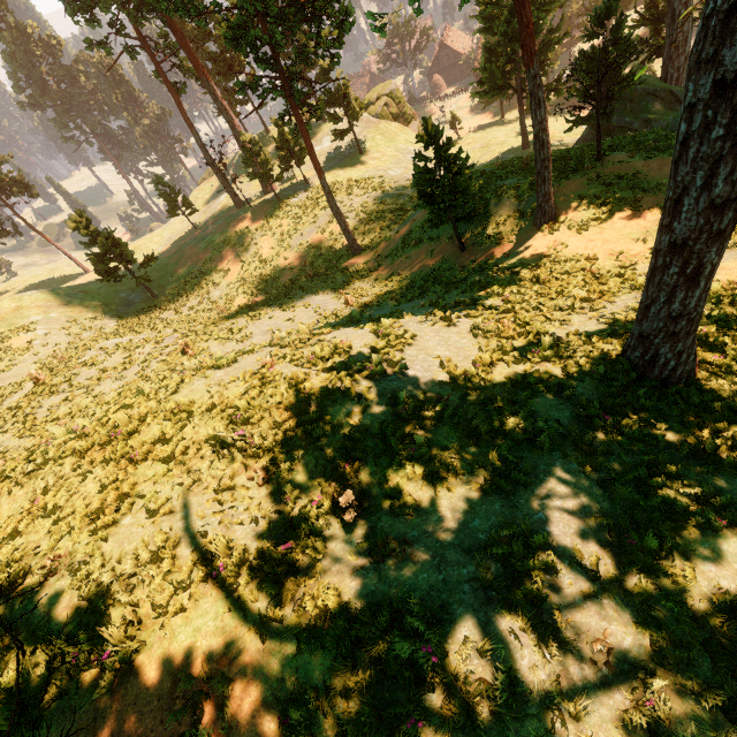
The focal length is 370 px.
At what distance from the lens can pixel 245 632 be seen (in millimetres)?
4703

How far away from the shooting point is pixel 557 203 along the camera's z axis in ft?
54.7

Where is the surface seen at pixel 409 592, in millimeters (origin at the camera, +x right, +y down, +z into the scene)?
(508, 2783, 4578)

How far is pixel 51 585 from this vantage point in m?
5.52

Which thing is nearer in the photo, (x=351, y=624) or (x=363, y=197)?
(x=351, y=624)

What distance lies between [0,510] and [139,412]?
9.76 feet

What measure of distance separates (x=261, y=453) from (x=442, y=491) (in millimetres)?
3396

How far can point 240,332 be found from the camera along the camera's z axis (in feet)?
60.6

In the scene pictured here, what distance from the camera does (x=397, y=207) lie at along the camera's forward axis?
30812 mm

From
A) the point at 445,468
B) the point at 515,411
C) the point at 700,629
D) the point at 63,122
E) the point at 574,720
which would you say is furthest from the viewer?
the point at 63,122

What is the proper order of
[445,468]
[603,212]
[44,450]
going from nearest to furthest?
1. [445,468]
2. [44,450]
3. [603,212]

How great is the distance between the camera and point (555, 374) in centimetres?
834

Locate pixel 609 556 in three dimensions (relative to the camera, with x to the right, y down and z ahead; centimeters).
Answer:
(343, 268, 524)

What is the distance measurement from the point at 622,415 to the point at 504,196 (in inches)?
595

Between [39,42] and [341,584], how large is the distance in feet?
341

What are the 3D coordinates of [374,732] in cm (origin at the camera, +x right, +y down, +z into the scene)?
(7, 377, 382)

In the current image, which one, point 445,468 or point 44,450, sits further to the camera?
point 44,450

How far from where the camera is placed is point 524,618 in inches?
174

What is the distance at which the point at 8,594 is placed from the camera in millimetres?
5469

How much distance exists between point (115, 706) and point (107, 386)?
1581cm

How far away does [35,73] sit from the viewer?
66938mm

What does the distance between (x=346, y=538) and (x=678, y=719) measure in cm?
418

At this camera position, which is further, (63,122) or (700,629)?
(63,122)
